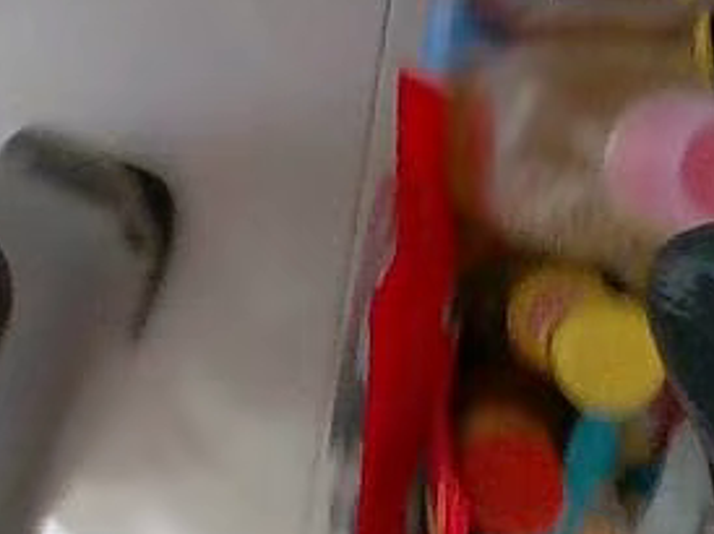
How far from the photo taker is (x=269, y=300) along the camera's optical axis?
0.640m

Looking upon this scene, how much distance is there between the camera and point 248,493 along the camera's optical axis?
0.667 meters

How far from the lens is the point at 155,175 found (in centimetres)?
61.2

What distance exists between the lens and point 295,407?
658 mm

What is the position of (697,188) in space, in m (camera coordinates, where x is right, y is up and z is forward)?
(0.095, 0.023, 0.305)

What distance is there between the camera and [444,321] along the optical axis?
40.2cm

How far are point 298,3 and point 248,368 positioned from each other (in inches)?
8.79

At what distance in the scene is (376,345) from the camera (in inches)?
15.80

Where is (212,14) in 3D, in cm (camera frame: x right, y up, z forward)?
(-8.4, 14.7, 59.5)

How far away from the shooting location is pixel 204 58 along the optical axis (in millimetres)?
600

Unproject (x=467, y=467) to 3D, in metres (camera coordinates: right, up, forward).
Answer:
(0.038, -0.070, 0.383)

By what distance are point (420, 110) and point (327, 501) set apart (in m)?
0.326

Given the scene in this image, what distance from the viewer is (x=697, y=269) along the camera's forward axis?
0.320ft

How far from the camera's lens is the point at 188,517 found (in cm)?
66.6
